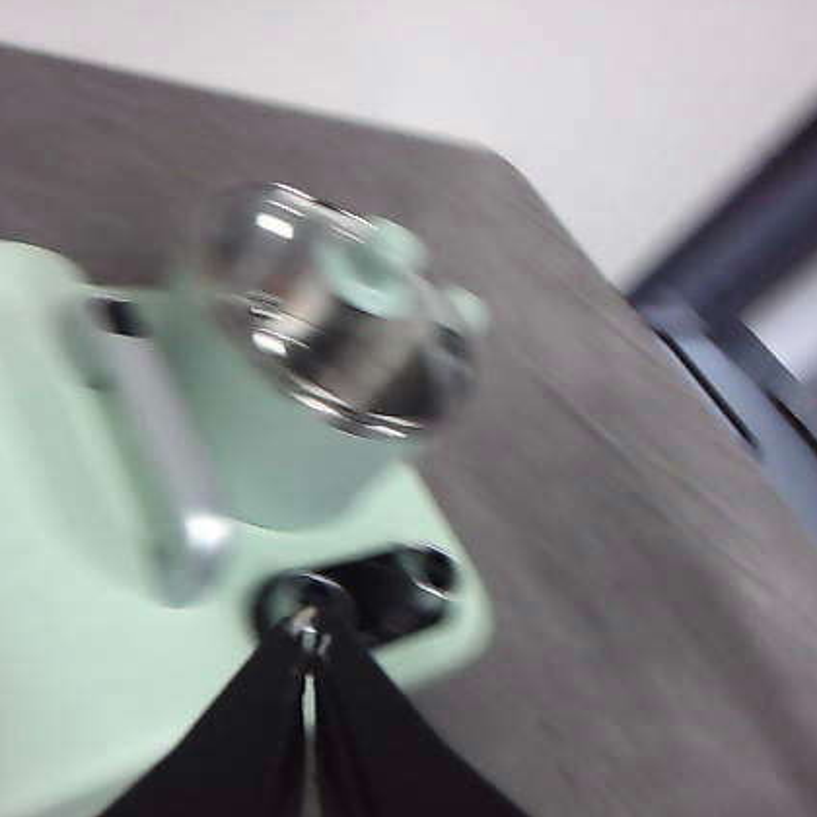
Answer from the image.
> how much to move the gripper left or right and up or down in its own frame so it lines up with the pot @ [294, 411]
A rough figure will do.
1 centimetre left; 5 centimetres down
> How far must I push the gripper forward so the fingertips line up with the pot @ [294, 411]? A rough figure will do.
About 25 centimetres
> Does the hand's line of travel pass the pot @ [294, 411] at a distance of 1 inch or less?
No
